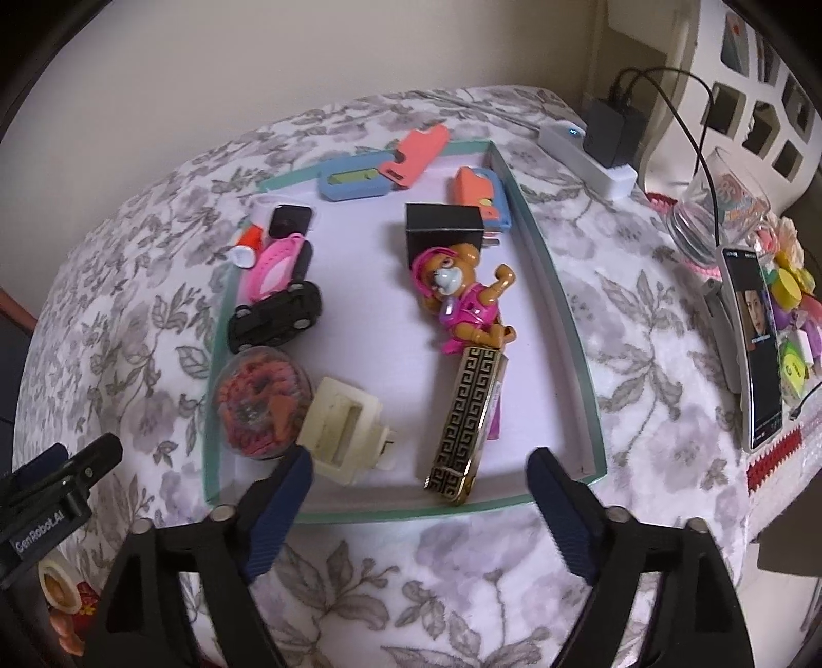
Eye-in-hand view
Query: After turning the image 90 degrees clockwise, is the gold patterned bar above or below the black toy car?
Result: below
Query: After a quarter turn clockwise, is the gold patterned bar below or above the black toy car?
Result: below
